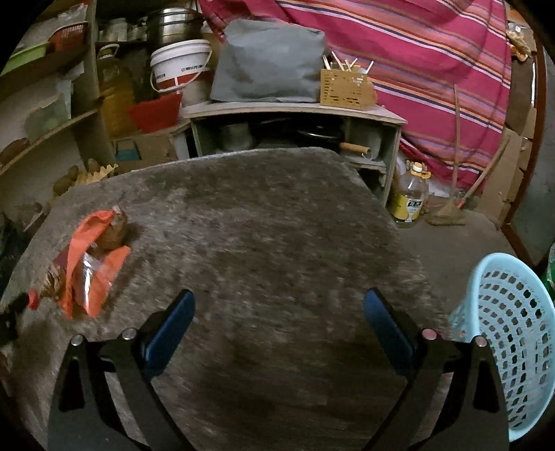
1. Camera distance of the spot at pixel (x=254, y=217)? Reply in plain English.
The spot at pixel (x=254, y=217) appears at a camera distance of 0.246 metres.
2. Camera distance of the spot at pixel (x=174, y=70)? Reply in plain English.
The spot at pixel (x=174, y=70) appears at a camera distance of 0.641 metres.
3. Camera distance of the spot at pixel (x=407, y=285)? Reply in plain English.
The spot at pixel (x=407, y=285) appears at a camera distance of 0.159 metres.
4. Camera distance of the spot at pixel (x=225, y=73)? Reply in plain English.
The spot at pixel (x=225, y=73) appears at a camera distance of 0.693 metres.
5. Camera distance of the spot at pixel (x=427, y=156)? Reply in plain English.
The spot at pixel (x=427, y=156) appears at a camera distance of 0.940 metres.
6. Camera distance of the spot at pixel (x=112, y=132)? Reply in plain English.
The spot at pixel (x=112, y=132) appears at a camera distance of 0.604 metres.
